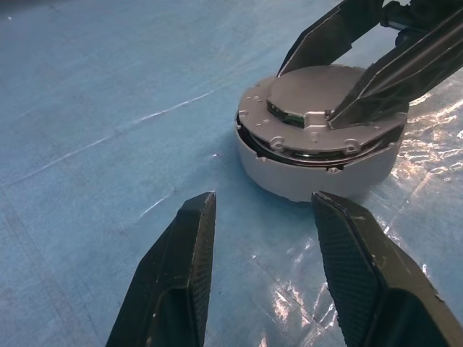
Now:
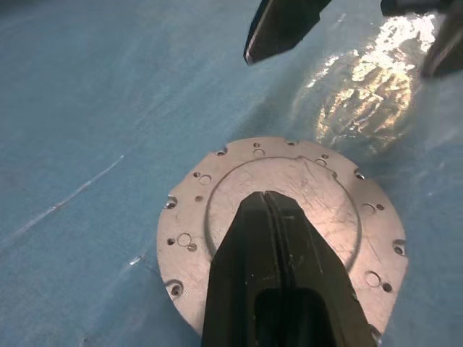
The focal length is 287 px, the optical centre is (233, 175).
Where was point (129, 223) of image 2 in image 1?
[213, 132]
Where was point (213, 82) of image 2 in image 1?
hidden
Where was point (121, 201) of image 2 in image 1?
[209, 118]
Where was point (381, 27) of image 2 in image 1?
hidden
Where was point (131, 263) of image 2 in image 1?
[211, 156]
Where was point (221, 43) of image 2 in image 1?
[303, 28]
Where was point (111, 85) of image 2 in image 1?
[210, 43]
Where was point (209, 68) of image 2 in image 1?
[289, 44]
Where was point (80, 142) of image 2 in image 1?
[183, 76]
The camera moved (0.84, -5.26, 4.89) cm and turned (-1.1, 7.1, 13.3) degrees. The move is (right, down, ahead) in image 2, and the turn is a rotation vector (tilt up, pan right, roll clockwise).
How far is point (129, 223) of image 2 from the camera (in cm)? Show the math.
Same point in image 1: (213, 132)
Lens distortion: small
Without the rotation = (213, 132) rotated by (1.1, -7.1, -13.3) degrees = (167, 136)
Shift in y = 136 - 223 = -87 px
Pixels from centre = 136 - 175 = -39 px
Depth = (focal length * move down - pixels from centre * move ahead) / shift = (287 * (-5.26) - (-39) * 4.89) / (-87) = (-1509.62 - (-190.71)) / (-87) = -1318.91 / (-87) = 15.2 cm
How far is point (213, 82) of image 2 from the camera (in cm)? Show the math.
Same point in image 1: hidden, so can't triangulate
Depth by eye: about 22.0 cm
